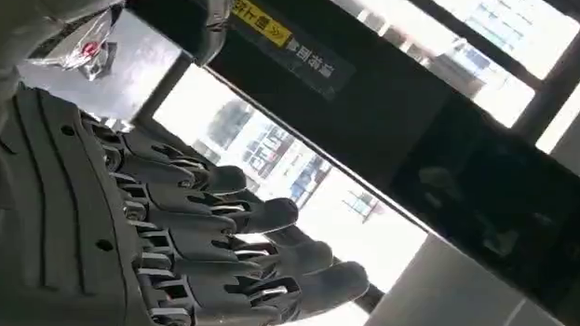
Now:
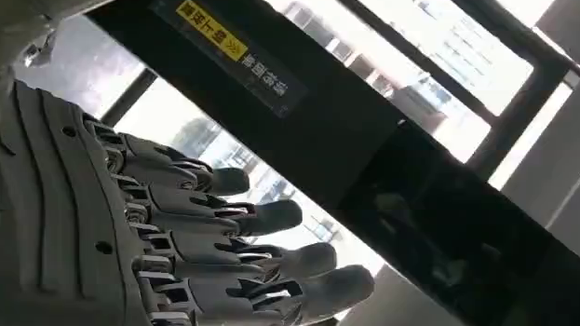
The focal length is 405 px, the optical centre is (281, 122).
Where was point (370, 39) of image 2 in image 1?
[402, 8]
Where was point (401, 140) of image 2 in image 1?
[450, 113]
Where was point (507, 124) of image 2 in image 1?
[553, 86]
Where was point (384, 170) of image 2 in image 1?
[432, 144]
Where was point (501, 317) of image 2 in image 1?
[558, 283]
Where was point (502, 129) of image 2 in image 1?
[548, 93]
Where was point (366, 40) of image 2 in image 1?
[397, 9]
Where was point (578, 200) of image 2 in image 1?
out of view
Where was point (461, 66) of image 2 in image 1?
[499, 29]
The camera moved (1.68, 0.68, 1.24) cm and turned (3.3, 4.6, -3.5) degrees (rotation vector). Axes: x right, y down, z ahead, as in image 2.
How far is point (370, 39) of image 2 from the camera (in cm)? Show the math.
In image 1: (402, 8)
Lens distortion: small
Corrected for the turn = (402, 8) rotated by (-3.3, -4.6, 3.5) degrees = (372, 41)
Parallax in x = 372 - 370 = 2 px, too small to triangulate
Estimated depth ≈ 271.0 cm
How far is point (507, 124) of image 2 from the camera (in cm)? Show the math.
In image 1: (553, 86)
Lens distortion: small
Corrected for the turn = (553, 86) rotated by (-3.3, -4.6, 3.5) degrees = (509, 125)
Parallax in x = 509 - 507 = 2 px, too small to triangulate
Estimated depth ≈ 254.8 cm
